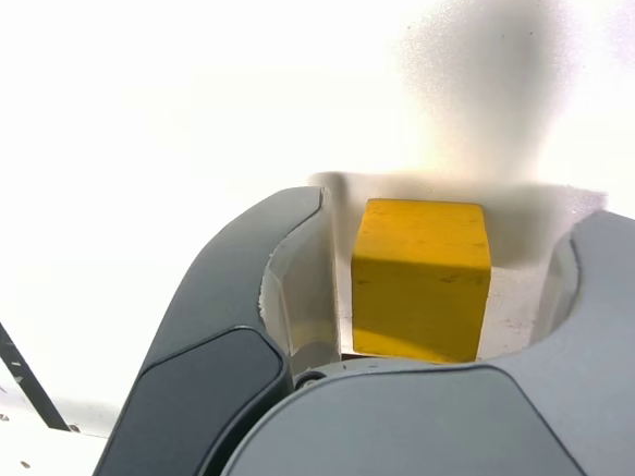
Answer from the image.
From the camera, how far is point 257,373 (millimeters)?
Close to 68mm.
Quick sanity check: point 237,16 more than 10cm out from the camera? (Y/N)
Y
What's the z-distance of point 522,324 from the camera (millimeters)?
I'd estimate 172mm.
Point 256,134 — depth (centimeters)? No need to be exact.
About 16cm from the camera.
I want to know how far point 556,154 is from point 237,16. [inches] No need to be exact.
Just about 4in.
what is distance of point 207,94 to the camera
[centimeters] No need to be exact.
15cm, roughly.
